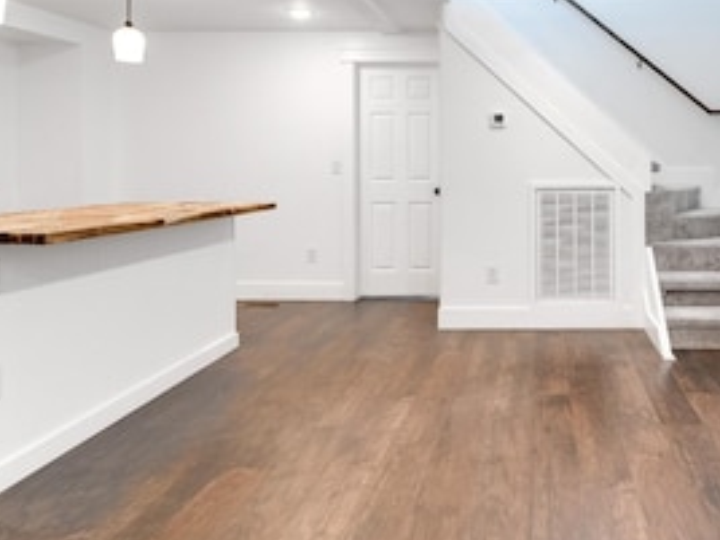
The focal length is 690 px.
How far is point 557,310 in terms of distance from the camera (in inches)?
183

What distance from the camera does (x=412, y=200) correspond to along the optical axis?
5.94 metres

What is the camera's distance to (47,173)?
6302 millimetres

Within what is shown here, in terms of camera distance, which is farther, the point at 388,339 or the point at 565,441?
the point at 388,339

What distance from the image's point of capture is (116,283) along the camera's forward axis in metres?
3.54

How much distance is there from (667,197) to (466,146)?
1.46 m

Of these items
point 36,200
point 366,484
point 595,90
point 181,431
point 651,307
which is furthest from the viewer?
point 36,200

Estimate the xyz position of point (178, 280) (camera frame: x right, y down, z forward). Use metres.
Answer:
(-0.88, 0.02, 4.08)

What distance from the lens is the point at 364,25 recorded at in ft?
18.2

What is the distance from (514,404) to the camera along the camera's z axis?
10.9 ft

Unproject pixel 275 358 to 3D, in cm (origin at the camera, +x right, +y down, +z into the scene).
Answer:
(-42, 49, 444)

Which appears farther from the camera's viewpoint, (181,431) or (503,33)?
(503,33)

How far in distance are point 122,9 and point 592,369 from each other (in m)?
4.20

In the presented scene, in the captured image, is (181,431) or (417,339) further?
(417,339)

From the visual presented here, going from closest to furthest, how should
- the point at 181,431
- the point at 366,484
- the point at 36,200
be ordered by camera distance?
the point at 366,484 < the point at 181,431 < the point at 36,200

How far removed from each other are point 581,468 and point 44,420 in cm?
207

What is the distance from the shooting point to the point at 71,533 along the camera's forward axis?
2.57m

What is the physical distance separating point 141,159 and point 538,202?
3540mm

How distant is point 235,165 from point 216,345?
222 cm

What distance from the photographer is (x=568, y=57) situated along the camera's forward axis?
5.39 metres

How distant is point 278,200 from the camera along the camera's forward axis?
6162mm

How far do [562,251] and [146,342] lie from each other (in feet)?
8.26

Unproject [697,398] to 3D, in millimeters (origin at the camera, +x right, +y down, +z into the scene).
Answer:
(1621, 628, 3137)
